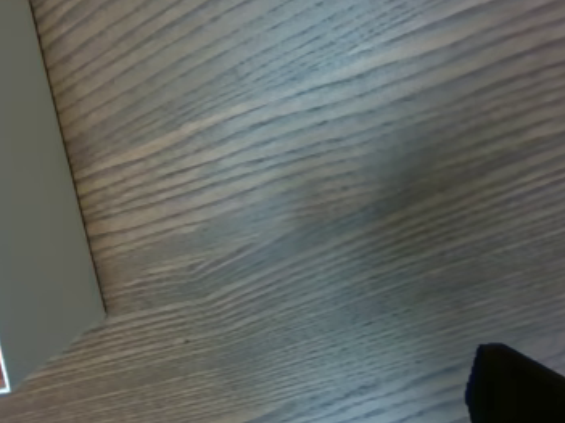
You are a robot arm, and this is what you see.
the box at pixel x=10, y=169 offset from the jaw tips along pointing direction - 16.2 centimeters
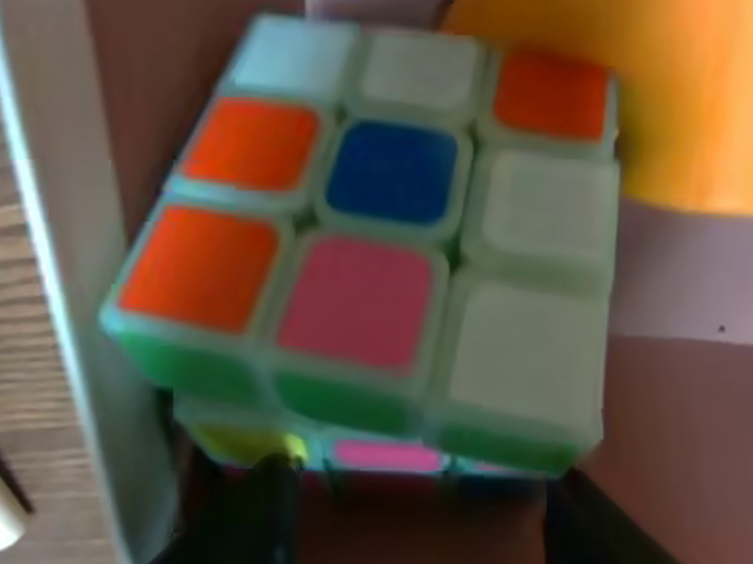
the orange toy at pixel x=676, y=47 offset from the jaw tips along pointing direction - 2.0 centimeters
